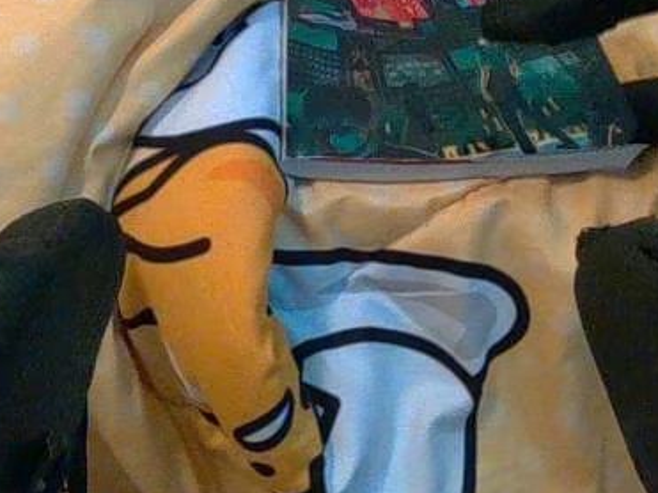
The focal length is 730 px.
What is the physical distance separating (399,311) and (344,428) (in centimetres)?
5.1

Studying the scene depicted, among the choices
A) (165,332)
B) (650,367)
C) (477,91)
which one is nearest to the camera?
(650,367)

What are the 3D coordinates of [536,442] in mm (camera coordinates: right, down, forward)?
(85, 80, 311)

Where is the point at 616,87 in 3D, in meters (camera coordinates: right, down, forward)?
(0.121, -0.067, 0.308)

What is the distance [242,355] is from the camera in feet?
0.836

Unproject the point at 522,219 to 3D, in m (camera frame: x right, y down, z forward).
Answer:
(0.076, -0.011, 0.292)

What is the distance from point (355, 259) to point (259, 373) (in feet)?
0.219

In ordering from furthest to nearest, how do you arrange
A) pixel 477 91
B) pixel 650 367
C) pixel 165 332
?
pixel 477 91 → pixel 165 332 → pixel 650 367

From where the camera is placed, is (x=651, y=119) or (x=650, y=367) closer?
(x=650, y=367)

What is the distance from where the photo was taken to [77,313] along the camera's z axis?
0.282ft

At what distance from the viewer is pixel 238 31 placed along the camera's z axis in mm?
314

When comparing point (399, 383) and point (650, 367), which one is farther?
point (399, 383)

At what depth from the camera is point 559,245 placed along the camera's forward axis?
0.955 feet

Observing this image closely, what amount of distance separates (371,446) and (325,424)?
0.020m

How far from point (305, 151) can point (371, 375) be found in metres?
0.093

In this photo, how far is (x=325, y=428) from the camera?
0.285 metres

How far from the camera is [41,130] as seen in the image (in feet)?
0.875

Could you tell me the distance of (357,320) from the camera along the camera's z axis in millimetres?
297

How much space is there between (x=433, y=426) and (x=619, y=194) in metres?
0.119

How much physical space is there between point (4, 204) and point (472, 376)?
0.196 m

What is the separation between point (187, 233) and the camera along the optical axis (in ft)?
0.871

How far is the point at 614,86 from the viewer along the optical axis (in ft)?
1.010
